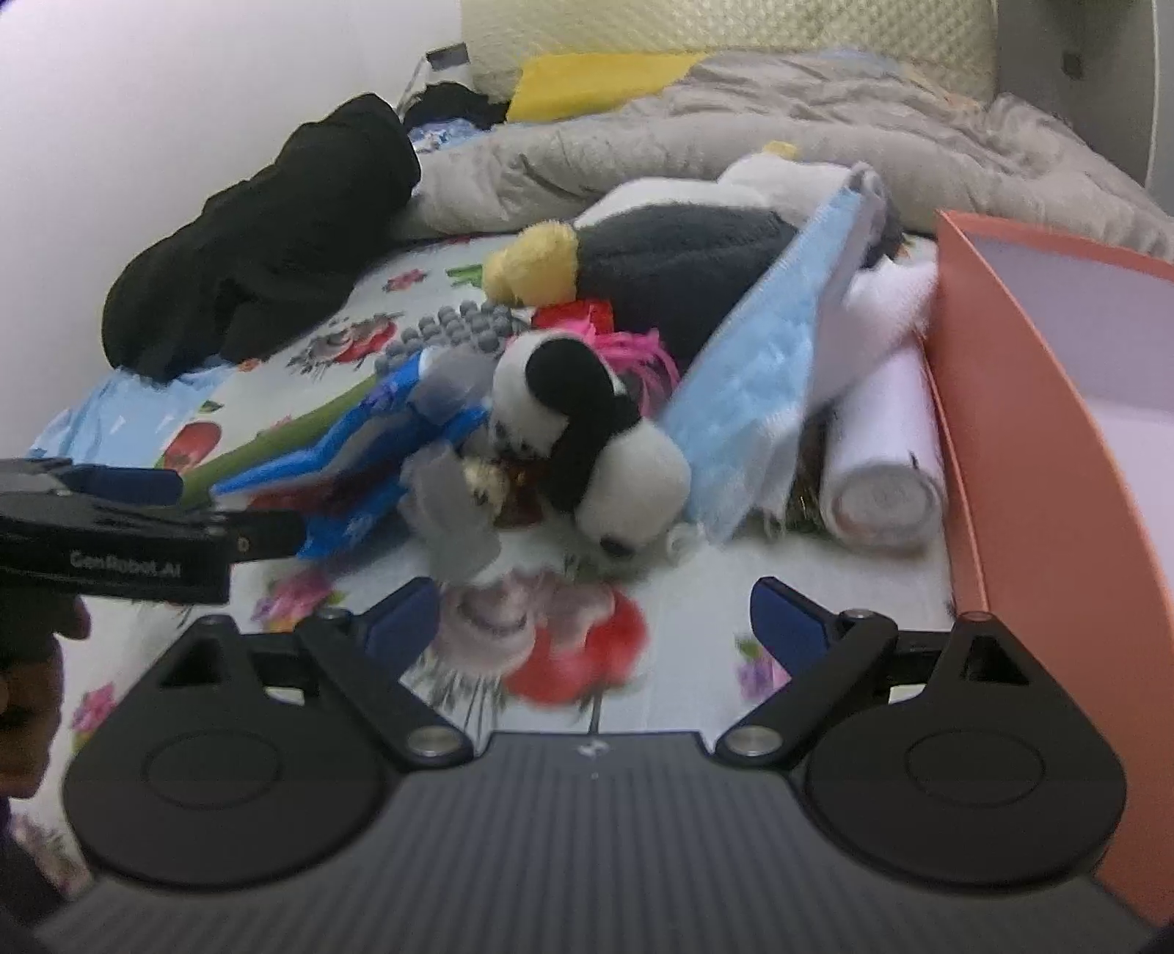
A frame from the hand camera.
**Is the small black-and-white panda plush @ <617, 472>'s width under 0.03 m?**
nope

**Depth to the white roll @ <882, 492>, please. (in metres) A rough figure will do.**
Looks like 0.21 m.

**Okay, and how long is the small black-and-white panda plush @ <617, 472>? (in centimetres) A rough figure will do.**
Probably 10 cm.

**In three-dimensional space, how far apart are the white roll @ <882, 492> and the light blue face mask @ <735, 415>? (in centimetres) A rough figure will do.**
Roughly 8 cm.

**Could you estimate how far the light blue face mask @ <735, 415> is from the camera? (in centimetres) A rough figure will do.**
Looks like 25 cm.

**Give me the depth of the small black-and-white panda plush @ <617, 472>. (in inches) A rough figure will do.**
Depth: 9 in.

